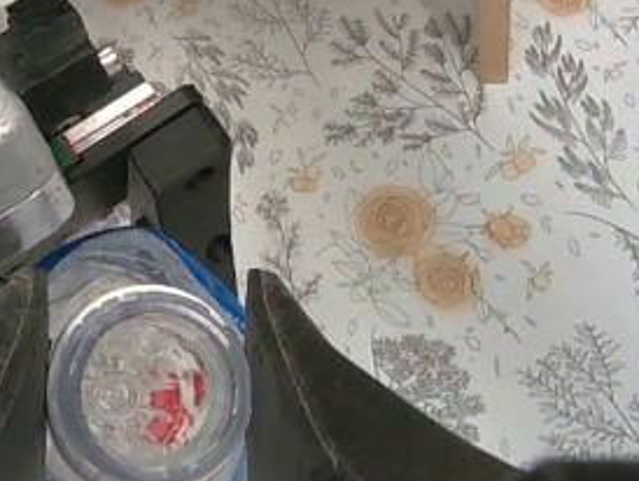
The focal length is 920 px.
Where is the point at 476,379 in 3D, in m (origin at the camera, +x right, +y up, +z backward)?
(0.071, -0.063, -0.446)

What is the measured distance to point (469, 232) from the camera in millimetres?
474

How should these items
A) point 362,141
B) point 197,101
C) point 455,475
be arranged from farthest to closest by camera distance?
1. point 362,141
2. point 197,101
3. point 455,475

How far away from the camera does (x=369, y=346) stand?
1.507 feet

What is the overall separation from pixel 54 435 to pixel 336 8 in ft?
1.530

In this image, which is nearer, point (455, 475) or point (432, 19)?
point (455, 475)

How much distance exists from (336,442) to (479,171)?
41.3cm

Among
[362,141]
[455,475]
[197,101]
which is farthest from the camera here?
[362,141]

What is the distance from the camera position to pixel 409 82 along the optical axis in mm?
512

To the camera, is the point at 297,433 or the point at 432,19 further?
the point at 432,19

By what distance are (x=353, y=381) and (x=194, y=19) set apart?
48.3 centimetres

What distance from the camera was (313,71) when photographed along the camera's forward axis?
1.720 feet

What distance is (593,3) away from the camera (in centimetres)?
51.3

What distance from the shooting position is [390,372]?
0.453 metres

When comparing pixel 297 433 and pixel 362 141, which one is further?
pixel 362 141

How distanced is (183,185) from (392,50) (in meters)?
0.340

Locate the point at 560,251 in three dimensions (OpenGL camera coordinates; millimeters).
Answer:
(113, -4, -464)

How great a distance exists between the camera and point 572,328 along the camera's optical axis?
0.449 m

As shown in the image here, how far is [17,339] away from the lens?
0.350 ft

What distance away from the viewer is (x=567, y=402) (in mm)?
437

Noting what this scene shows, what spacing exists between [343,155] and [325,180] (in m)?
0.018

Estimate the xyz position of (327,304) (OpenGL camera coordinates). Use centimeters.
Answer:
(0.3, -3.2, -47.1)

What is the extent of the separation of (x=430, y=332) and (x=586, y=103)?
14.4cm
